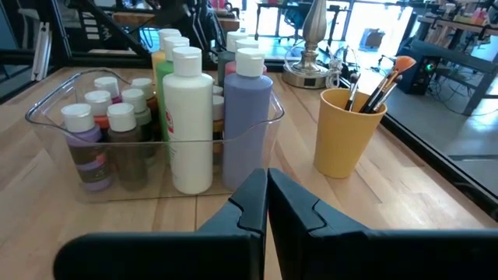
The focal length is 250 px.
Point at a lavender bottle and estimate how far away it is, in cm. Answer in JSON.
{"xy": [247, 85], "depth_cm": 24.3}
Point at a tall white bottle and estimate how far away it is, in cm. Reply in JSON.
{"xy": [187, 85], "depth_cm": 22.9}
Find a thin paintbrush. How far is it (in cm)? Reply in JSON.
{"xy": [348, 102], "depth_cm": 33.8}
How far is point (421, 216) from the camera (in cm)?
30.1
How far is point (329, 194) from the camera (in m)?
0.322
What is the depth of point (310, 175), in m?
0.353
